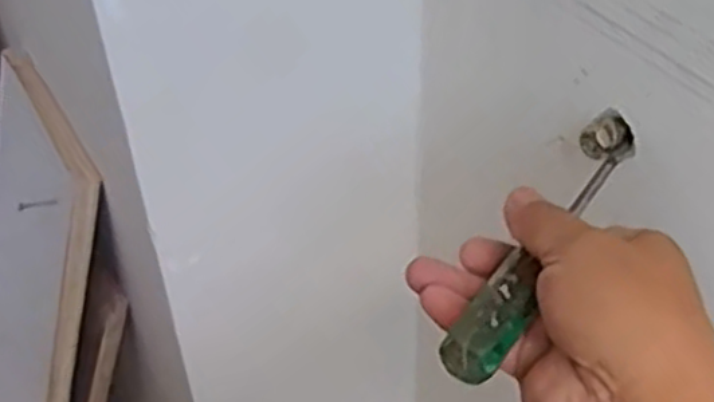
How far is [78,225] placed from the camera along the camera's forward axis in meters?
0.68

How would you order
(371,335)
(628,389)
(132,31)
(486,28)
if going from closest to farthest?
(628,389)
(132,31)
(486,28)
(371,335)

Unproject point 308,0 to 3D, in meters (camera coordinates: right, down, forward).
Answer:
(-0.028, -0.116, 0.533)

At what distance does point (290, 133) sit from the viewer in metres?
0.57

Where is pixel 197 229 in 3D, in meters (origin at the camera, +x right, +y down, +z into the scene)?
(-0.100, 0.018, 0.574)

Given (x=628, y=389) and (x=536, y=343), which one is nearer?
(x=628, y=389)

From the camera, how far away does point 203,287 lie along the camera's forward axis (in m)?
0.60

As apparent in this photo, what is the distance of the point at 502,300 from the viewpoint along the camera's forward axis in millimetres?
360

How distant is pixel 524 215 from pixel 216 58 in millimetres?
225

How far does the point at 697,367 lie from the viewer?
0.31m

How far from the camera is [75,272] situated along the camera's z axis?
70.5cm

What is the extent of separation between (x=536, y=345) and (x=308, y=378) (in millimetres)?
374

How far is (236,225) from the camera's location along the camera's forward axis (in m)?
0.59

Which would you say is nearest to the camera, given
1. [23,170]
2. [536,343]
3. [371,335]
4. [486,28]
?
[536,343]

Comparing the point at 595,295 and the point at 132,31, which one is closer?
the point at 595,295

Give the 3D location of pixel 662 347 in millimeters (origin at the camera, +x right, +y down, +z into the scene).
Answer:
(104, 50, 314)

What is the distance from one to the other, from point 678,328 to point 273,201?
32.0 cm

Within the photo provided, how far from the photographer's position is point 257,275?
0.62 metres

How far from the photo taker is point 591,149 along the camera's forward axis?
459mm

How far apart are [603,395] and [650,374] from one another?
19mm

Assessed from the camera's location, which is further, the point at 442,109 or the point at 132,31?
the point at 442,109

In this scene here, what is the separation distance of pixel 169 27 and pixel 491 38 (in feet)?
0.71

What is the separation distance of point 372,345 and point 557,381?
0.40m
